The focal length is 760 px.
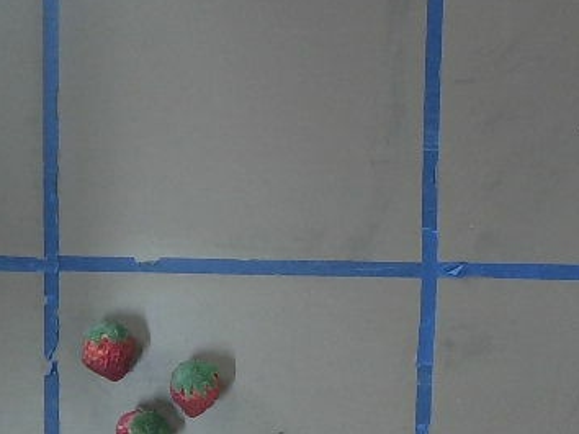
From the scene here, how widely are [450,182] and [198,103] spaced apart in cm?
16.6

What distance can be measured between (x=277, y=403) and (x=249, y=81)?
20.7cm

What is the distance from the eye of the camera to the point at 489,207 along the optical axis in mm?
477

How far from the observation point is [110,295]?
495 mm

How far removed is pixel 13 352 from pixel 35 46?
0.644 feet

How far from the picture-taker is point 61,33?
0.494 meters

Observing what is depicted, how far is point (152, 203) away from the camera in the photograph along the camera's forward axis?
492 mm

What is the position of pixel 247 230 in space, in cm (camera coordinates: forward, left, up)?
(48.8, 2.6, -0.9)

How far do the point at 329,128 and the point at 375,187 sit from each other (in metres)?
0.047

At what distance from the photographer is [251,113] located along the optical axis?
48.6 centimetres

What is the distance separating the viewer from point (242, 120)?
0.487 meters

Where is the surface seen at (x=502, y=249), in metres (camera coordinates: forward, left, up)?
(0.477, -0.136, -0.021)

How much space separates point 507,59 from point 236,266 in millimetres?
214

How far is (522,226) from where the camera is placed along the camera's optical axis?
476 millimetres

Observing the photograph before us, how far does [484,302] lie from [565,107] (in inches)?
5.18

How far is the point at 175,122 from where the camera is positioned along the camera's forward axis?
1.606ft

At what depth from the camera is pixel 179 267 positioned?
491 millimetres

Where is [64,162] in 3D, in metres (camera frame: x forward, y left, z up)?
(0.495, 0.143, 0.034)
